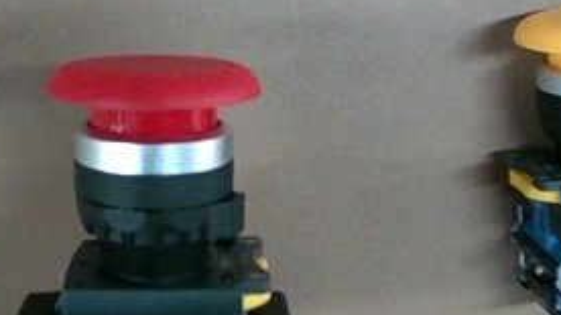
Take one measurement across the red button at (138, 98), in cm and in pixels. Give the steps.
Actual size ≈ 3.6 cm
Edges: (57, 98), (253, 98)
Size in the image = 253 - 57 = 196 px
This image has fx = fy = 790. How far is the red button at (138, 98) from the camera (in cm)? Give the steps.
Distance = focal length * actual size / size in the image = 790 * 3.6 / 196 = 14.5 cm
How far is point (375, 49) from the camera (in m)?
0.21
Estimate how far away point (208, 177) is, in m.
0.14
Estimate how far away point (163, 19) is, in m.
0.20
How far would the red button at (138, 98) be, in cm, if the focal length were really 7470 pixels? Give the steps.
Distance = focal length * actual size / size in the image = 7470 * 3.6 / 196 = 137.2 cm
